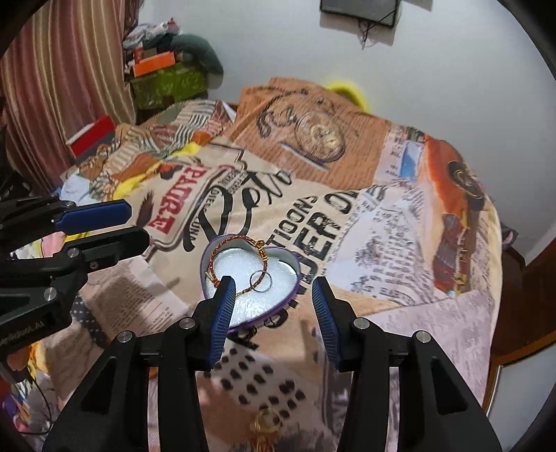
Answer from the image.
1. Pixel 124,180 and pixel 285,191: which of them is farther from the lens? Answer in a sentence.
Pixel 124,180 is further.
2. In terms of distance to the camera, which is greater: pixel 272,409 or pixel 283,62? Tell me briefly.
Looks like pixel 283,62.
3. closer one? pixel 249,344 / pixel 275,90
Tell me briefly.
Should be pixel 249,344.
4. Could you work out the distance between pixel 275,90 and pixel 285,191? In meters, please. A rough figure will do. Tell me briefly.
About 0.31 m.
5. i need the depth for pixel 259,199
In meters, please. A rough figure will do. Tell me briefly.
Maybe 0.30 m.
